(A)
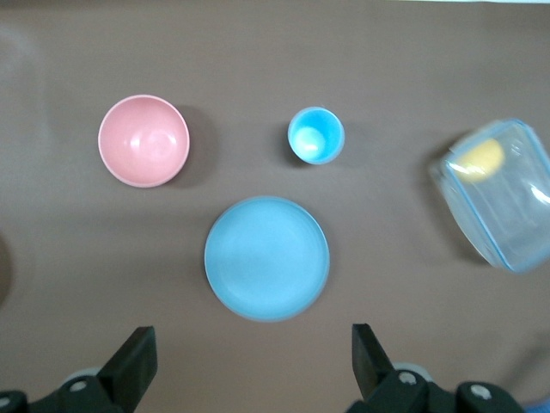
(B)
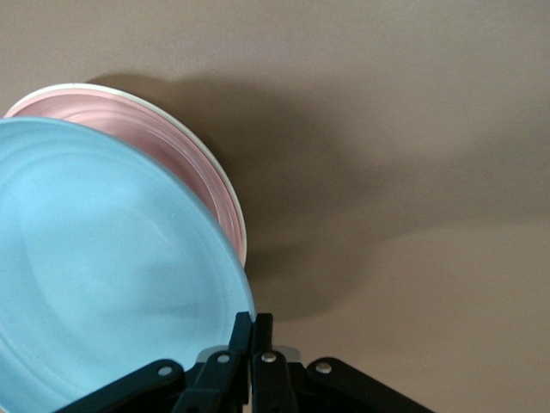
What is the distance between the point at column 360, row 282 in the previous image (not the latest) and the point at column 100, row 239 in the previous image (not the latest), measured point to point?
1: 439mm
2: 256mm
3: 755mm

1: 439mm

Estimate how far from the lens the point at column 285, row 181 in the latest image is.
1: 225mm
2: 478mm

1: 225mm

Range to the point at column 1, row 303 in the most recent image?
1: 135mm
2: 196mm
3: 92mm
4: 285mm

2: 196mm

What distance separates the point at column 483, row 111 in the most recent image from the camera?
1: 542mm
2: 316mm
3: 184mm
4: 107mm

3: 184mm

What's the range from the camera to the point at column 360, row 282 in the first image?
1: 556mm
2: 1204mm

1: 556mm

